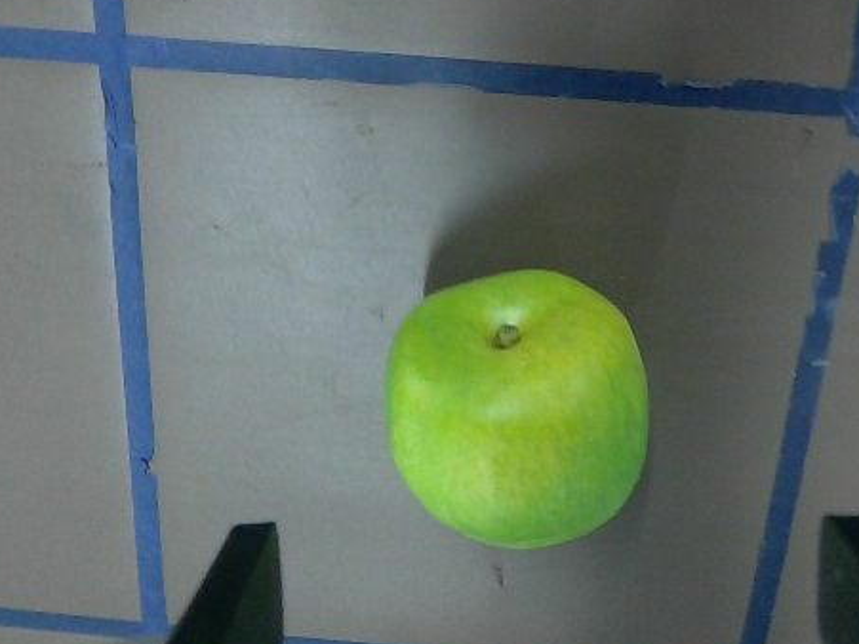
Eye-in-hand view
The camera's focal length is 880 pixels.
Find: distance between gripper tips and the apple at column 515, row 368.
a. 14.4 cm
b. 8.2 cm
b.

